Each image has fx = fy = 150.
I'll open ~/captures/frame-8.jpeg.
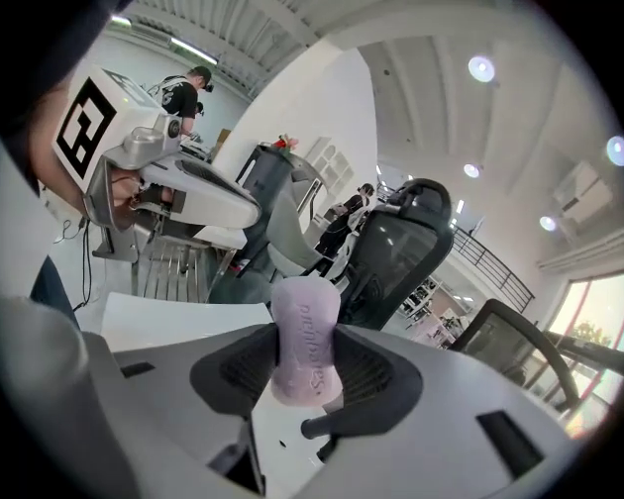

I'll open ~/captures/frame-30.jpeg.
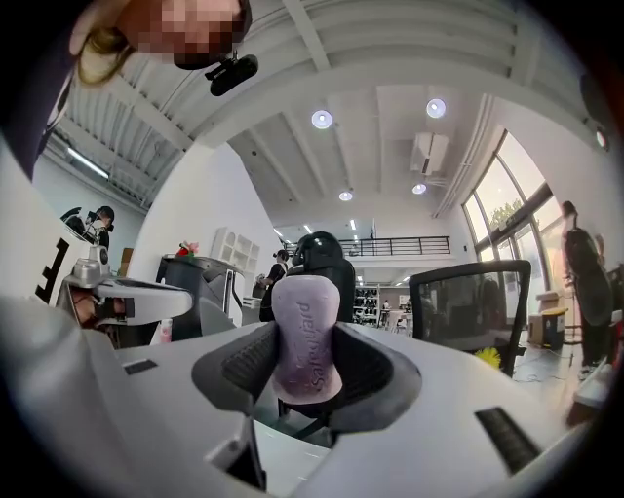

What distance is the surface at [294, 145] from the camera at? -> 164.7 inches.
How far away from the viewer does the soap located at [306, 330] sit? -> 3.2 inches.
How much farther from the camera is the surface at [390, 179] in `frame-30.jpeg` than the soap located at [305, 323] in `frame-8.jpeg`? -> 183.6 inches.
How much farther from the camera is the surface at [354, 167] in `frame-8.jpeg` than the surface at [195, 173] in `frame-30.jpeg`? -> 63.7 inches.
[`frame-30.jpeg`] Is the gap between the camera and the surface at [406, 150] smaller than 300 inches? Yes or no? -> Yes.
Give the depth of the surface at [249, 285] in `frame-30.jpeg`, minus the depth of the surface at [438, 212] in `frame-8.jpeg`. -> 94.3 inches.
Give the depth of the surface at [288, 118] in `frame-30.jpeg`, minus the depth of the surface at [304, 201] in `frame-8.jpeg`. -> 83.2 inches.
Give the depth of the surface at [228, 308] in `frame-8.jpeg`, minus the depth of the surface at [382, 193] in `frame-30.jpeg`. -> -201.9 inches.
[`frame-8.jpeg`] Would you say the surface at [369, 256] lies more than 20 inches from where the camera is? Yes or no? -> Yes.
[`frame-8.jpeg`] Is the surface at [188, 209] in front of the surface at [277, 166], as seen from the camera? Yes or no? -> Yes.
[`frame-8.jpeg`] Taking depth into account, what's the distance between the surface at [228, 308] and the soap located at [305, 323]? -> 13.7 inches.
